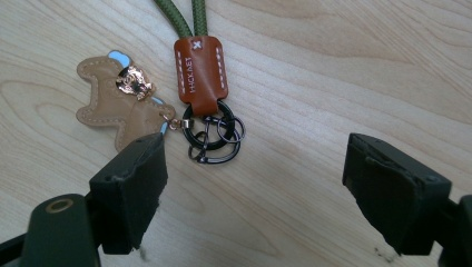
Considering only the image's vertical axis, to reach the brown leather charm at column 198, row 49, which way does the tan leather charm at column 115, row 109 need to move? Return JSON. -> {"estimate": "up"}
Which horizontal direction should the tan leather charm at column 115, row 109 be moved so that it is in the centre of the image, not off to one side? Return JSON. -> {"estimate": "right"}
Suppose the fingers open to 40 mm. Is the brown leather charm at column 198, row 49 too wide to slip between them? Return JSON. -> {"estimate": false}
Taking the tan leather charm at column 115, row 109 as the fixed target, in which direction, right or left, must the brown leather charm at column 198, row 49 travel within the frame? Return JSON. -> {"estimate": "left"}
